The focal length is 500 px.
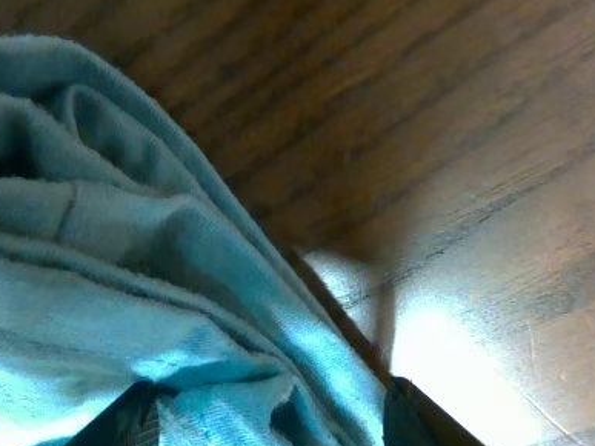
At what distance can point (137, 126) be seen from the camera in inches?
2.90

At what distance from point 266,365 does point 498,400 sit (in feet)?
0.17

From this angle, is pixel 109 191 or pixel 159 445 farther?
pixel 159 445

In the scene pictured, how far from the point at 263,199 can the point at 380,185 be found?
19mm

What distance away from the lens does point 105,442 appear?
6.7cm

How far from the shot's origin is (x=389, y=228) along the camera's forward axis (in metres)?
0.09

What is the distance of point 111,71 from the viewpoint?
7.2 centimetres

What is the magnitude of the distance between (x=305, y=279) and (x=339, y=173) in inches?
0.83

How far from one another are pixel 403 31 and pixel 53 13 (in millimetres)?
50

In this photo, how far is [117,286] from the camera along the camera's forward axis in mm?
78

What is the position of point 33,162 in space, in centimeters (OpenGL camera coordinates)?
(-3.9, 0.9, -7.0)

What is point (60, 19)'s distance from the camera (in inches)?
2.77

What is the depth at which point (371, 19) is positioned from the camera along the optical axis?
0.07 metres

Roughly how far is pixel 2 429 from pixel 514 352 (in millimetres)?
102

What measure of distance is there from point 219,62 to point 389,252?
43 mm

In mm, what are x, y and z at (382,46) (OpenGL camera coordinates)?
(12, 26, -74)

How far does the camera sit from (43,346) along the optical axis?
0.08 metres

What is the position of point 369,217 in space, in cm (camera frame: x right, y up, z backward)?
(1.2, 0.1, -8.6)

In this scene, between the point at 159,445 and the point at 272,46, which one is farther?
the point at 159,445

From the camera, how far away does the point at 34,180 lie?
0.07 metres
